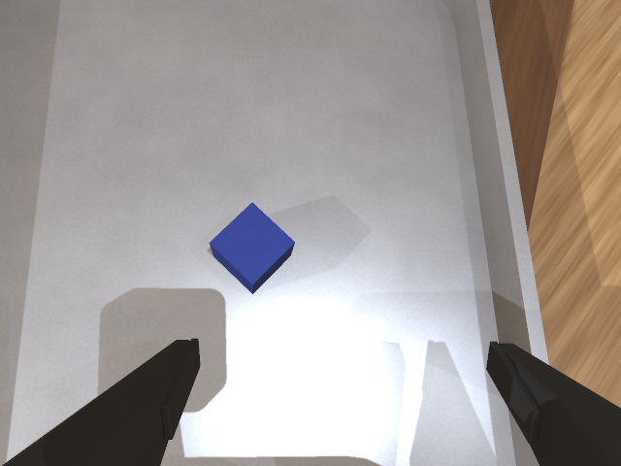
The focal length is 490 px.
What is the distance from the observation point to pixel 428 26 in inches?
9.82

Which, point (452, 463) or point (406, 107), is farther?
point (406, 107)

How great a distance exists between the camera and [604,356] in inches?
8.54

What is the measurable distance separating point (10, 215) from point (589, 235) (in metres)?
0.26

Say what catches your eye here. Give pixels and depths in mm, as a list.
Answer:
- block (251, 248): 185 mm
- tray (324, 158): 223 mm

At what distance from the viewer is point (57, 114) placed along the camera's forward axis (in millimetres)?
215

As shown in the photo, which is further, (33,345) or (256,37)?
(256,37)

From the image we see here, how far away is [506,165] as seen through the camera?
205mm

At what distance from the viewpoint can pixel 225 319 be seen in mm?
199

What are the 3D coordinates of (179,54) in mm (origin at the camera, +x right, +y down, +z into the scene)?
(-61, -83, 229)

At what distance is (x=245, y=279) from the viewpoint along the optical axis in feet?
0.61

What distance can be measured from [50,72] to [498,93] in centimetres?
19.7

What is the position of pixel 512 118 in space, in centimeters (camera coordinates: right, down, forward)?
(10.0, -5.6, 24.3)

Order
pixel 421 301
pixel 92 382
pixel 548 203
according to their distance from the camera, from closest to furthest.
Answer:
pixel 92 382 < pixel 421 301 < pixel 548 203

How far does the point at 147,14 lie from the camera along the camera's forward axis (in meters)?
0.23

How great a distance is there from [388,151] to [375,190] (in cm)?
2.0

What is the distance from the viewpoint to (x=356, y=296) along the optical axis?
207 mm
